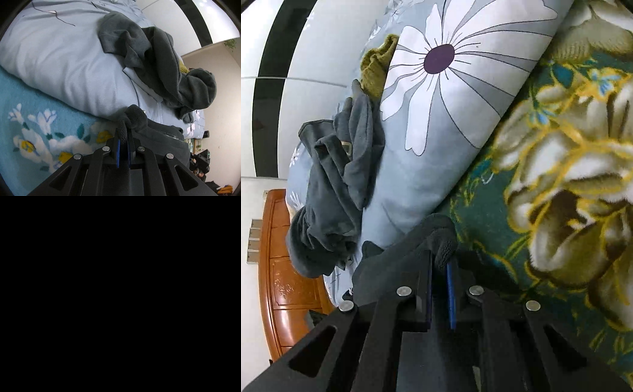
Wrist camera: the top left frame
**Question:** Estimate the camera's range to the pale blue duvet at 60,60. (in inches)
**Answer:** 3.2 in

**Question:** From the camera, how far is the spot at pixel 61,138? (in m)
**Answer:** 0.108 m

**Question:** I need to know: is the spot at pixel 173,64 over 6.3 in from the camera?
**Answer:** no

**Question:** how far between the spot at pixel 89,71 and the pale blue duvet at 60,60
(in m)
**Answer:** 0.041 m

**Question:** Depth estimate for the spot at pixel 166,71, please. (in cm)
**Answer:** 13.4 cm

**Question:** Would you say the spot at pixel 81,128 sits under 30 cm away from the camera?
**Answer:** yes

